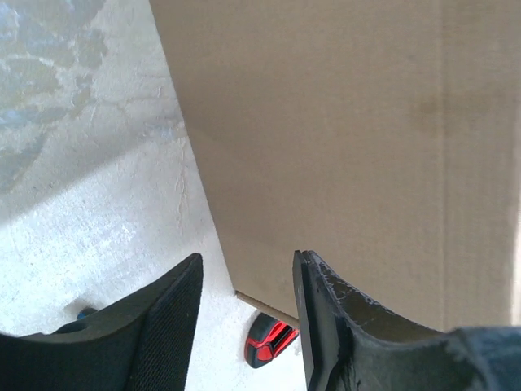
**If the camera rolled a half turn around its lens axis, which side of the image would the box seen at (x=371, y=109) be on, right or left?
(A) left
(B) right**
A

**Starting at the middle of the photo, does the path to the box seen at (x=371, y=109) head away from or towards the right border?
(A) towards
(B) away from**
A

